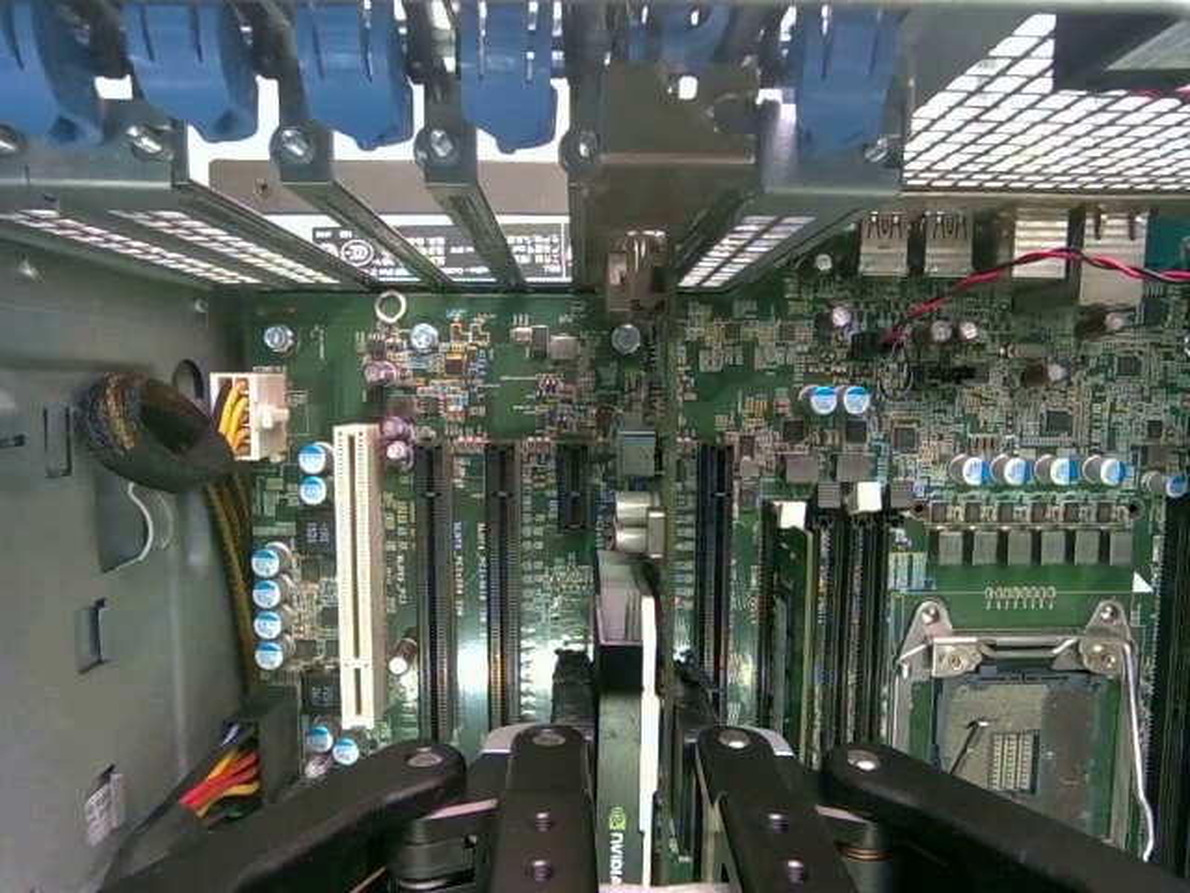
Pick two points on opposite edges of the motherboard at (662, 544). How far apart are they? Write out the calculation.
Actual size: about 27.4 cm
Edge pixels: (253, 524), (1161, 569)
Size in the image = sqrt((1161 - 253)^2 + (569 - 524)^2) = 909 px
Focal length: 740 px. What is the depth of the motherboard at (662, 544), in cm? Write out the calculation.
Distance from the camera = focal length * actual size / size in the image = 740 * 27.4 / 909 = 22.3 cm
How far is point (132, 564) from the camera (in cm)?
17.1
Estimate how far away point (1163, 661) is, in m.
0.224
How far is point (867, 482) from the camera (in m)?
0.199
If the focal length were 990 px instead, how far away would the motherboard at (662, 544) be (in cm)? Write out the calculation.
Distance from the camera = focal length * actual size / size in the image = 990 * 27.4 / 909 = 29.8 cm
